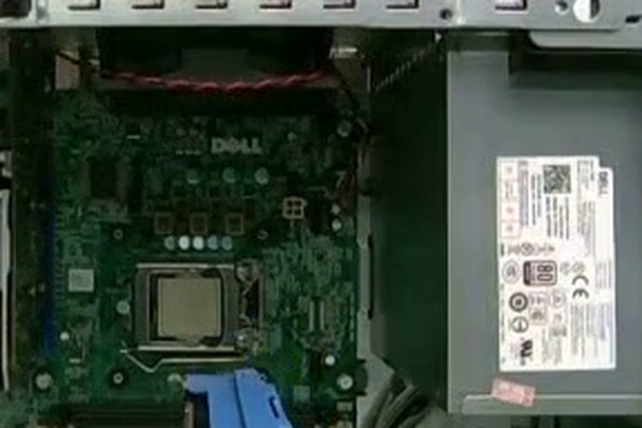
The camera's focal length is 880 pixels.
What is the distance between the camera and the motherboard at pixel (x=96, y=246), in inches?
That's 18.0 in.
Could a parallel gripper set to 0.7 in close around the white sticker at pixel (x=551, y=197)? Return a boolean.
False
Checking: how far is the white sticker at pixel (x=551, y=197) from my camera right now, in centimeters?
31.8 cm, roughly.
